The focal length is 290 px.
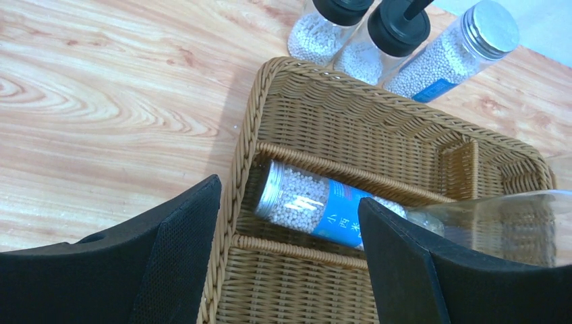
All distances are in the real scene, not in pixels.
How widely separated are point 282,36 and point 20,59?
0.912 feet

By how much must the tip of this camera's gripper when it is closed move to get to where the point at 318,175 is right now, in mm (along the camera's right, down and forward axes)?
(27, -8, 136)

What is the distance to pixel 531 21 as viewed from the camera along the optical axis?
0.480 metres

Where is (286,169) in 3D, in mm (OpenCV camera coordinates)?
(-4, 5, 273)

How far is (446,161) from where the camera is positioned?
0.382 m

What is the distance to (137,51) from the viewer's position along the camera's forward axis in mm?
318

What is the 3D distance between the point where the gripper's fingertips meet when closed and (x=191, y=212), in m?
0.055

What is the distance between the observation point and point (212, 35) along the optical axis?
13.74 inches

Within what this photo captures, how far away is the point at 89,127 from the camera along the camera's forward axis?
0.938ft

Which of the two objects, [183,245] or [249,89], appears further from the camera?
[249,89]

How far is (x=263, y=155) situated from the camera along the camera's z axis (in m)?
0.283

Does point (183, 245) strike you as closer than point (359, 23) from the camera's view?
Yes

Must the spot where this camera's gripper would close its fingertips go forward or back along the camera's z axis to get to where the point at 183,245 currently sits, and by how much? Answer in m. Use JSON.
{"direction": "back", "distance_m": 0.052}

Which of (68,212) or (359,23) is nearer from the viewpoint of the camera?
(68,212)

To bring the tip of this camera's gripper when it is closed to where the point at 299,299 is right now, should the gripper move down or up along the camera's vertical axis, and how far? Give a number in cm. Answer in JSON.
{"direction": "down", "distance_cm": 11.9}

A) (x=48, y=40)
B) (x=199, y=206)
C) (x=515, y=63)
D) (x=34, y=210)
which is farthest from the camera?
(x=515, y=63)

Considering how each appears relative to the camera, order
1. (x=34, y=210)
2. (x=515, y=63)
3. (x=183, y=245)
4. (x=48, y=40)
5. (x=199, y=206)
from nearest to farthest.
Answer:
(x=183, y=245)
(x=199, y=206)
(x=34, y=210)
(x=48, y=40)
(x=515, y=63)

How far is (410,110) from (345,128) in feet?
0.258

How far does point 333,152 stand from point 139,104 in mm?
222

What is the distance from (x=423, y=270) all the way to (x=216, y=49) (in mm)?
338

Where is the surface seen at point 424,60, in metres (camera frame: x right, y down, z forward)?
(0.151, -0.118, 0.326)

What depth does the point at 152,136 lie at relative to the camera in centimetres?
30.1

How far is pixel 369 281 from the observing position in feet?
1.070

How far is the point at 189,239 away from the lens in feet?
0.338

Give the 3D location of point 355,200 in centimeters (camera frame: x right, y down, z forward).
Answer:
(6.2, 3.4, 28.0)

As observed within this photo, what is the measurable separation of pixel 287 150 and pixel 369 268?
0.161m

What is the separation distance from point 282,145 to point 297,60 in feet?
0.306
